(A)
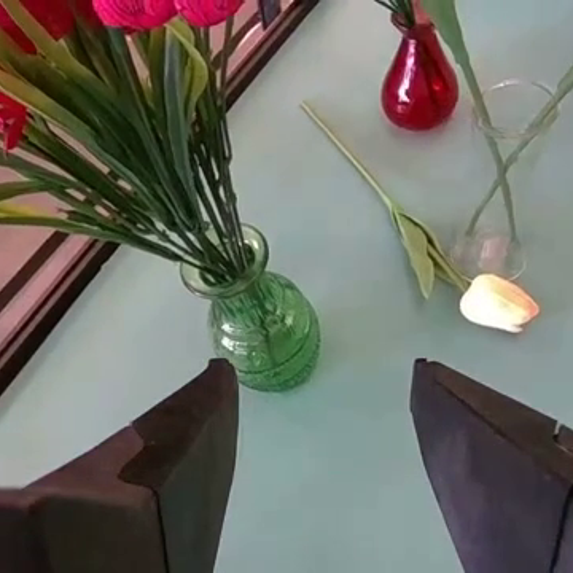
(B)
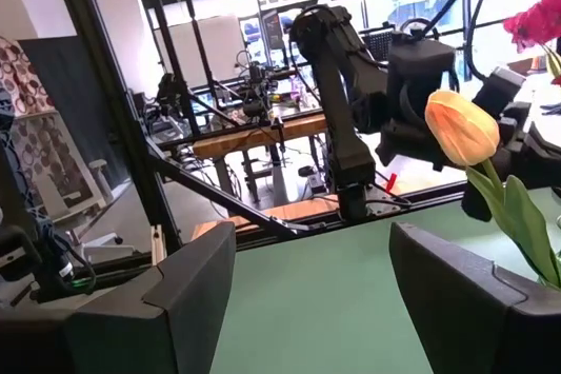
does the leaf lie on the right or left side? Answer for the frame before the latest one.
Right.
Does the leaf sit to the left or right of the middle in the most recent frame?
Right.
